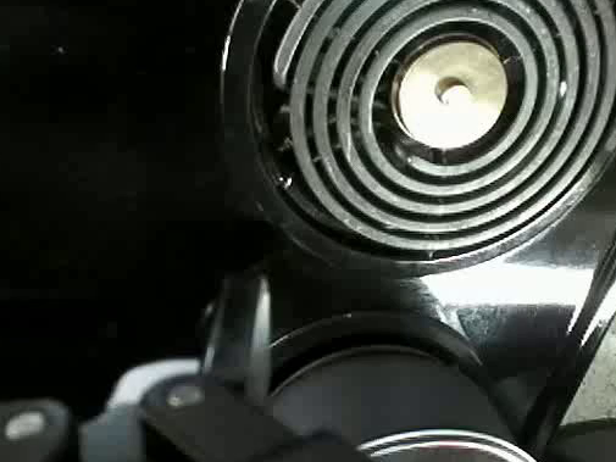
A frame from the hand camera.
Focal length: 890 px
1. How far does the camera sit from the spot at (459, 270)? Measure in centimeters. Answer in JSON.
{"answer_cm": 54}
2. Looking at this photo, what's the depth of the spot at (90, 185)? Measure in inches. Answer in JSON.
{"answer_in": 18}
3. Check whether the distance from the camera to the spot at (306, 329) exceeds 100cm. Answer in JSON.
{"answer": false}
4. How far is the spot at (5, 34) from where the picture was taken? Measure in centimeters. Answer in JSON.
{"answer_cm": 42}
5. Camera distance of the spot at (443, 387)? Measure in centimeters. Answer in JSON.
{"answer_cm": 51}
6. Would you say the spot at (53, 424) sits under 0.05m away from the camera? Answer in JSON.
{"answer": false}
